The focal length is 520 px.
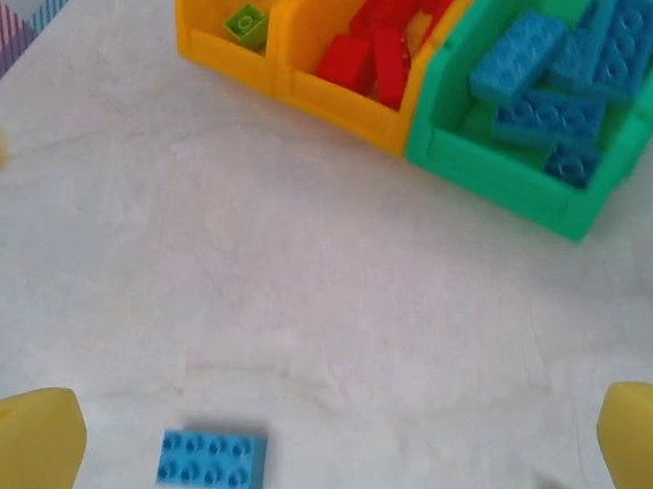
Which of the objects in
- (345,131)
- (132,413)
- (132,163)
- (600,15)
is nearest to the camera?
(600,15)

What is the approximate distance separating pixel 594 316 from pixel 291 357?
0.615 feet

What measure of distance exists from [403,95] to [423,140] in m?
0.03

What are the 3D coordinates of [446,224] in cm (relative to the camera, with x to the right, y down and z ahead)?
(8.0, -1.4, 34.9)

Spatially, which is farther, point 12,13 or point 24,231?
point 12,13

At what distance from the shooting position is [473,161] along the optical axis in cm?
31.2

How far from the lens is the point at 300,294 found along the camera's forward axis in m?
0.36

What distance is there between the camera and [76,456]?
3.72 inches

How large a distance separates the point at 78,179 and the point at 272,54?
0.739 feet

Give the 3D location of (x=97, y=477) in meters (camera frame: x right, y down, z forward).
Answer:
(-0.156, 0.158, 0.360)

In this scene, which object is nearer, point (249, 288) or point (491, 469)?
point (491, 469)

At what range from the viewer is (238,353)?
36.1 cm

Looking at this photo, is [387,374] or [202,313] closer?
[387,374]

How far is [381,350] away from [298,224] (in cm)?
11.2

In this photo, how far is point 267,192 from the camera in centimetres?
40.3

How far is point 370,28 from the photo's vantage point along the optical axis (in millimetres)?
396

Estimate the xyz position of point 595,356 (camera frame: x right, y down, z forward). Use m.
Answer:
(0.152, 0.063, 0.293)

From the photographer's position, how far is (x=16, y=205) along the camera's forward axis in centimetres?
48.6

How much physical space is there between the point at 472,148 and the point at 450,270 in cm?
7.9

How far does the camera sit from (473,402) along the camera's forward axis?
0.998 ft

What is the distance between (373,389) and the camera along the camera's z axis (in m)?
0.33

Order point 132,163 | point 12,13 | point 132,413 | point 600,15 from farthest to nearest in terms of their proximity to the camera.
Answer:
point 12,13 → point 132,163 → point 132,413 → point 600,15

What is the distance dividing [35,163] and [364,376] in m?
0.39
